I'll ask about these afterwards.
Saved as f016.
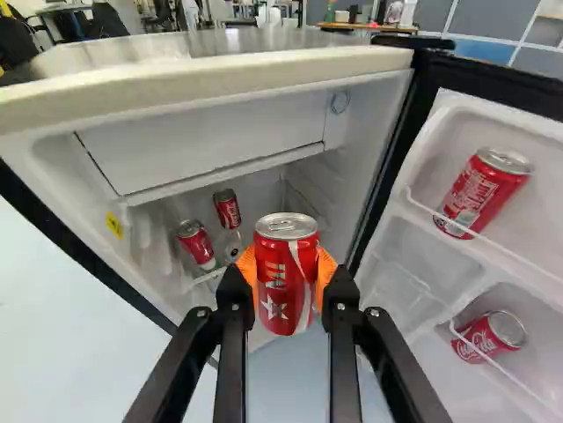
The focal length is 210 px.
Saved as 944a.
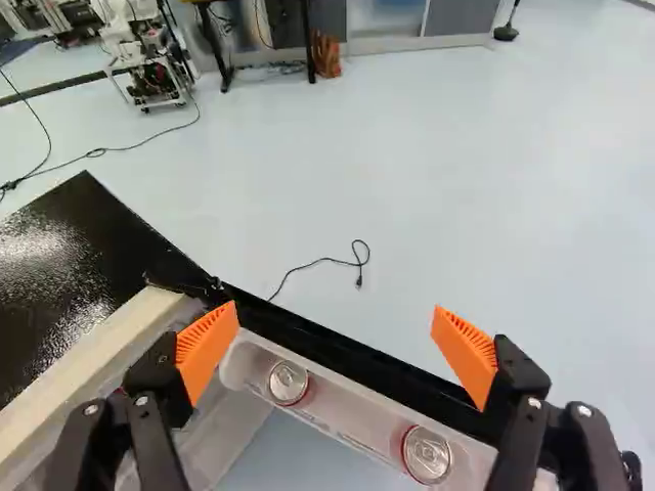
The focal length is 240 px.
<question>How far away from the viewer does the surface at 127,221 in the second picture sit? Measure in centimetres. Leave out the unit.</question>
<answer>38.1</answer>
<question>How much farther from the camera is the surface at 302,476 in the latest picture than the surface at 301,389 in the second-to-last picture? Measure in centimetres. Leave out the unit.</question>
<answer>16.1</answer>
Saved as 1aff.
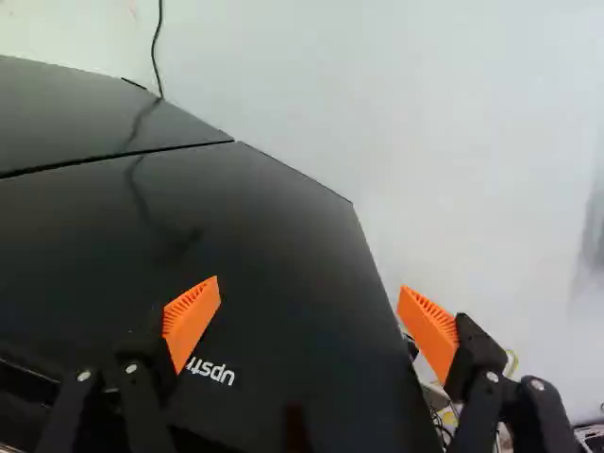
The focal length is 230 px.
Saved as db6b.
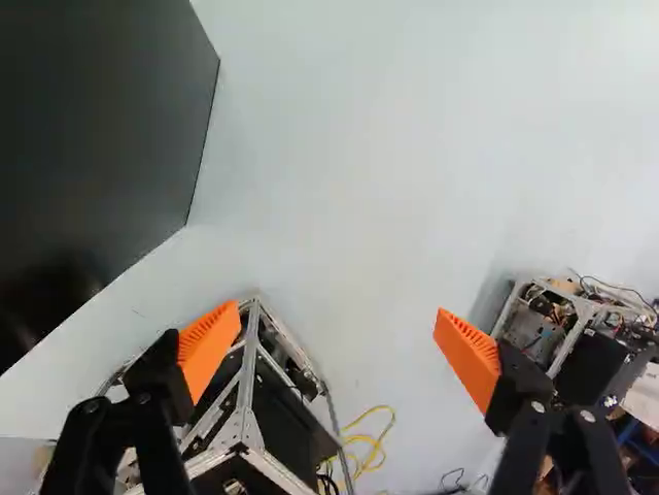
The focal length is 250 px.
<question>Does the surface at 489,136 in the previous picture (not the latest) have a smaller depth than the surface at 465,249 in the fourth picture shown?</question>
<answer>Yes.</answer>
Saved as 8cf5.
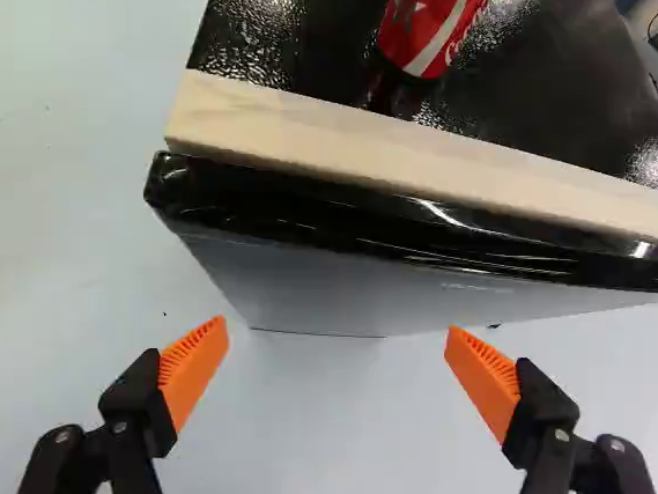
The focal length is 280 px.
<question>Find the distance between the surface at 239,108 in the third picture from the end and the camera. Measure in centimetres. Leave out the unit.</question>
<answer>75.7</answer>
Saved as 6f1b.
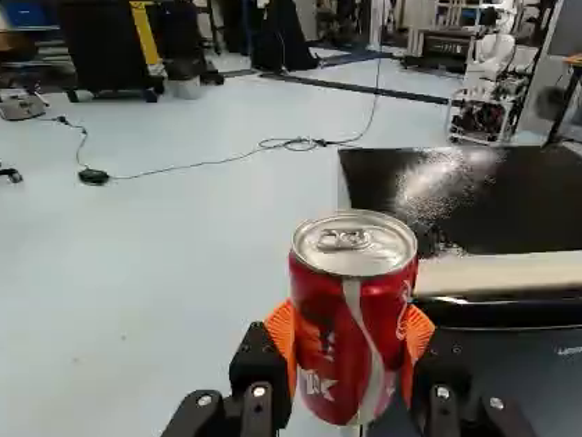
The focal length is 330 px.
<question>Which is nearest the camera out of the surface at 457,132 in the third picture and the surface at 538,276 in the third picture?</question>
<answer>surface at 457,132 in the third picture</answer>
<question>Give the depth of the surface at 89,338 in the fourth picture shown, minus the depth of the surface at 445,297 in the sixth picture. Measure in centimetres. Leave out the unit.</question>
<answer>47.7</answer>
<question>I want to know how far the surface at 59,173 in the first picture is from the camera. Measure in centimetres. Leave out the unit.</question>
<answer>18.6</answer>
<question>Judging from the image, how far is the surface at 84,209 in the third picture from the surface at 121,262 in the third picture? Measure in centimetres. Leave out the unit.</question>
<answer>7.6</answer>
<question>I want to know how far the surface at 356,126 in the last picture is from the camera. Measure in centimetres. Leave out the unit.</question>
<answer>327.6</answer>
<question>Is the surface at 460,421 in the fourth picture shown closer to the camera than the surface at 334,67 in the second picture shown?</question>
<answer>Yes.</answer>
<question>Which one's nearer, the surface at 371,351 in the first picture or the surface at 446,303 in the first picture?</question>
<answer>surface at 371,351 in the first picture</answer>
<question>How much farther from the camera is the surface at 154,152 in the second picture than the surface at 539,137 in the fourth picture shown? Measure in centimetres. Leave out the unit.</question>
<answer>90.7</answer>
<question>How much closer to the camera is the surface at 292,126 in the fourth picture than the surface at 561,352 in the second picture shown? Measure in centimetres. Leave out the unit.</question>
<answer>26.9</answer>
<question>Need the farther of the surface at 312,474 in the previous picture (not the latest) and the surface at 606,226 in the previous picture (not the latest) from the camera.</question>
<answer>surface at 312,474 in the previous picture (not the latest)</answer>
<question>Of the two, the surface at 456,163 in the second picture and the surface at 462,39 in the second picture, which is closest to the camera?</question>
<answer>surface at 456,163 in the second picture</answer>
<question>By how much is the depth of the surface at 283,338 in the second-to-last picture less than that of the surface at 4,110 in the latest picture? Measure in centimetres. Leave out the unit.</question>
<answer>285.5</answer>
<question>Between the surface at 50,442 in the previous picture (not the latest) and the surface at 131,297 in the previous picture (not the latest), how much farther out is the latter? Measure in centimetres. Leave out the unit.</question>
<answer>70.0</answer>
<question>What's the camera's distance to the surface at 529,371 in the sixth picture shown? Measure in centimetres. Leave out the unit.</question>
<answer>31.6</answer>
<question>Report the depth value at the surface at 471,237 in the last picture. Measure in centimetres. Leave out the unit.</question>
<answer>38.2</answer>
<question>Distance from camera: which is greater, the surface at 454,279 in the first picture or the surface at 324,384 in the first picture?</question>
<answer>surface at 324,384 in the first picture</answer>
